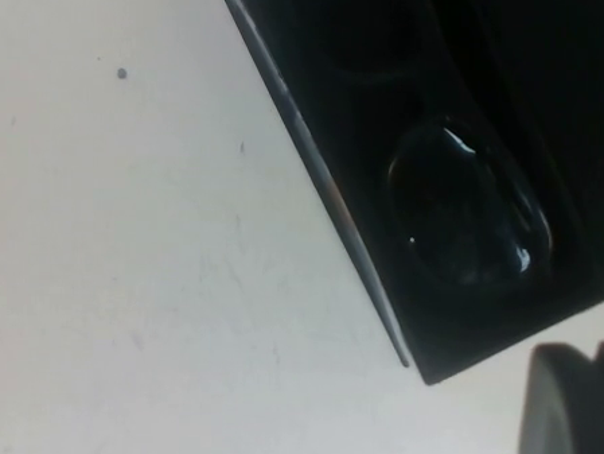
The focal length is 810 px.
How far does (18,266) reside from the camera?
28.2cm

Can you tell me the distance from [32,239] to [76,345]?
0.040 meters

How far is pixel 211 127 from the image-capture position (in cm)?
28.5

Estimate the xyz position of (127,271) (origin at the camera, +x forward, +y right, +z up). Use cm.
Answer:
(28.4, -6.1, -1.6)

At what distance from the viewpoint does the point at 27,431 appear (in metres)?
0.286

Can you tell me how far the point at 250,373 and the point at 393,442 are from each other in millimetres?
58

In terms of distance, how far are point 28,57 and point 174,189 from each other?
6.6cm

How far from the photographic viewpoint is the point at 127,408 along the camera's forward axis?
0.288 meters

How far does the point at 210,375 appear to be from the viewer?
11.36 inches

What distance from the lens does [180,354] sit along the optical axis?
0.942 feet

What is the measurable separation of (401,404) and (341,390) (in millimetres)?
23

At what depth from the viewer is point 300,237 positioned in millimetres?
288

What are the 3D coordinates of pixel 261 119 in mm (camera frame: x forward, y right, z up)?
(284, -14, 37)

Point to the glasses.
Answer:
(447, 174)

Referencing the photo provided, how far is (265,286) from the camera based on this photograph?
28.8cm
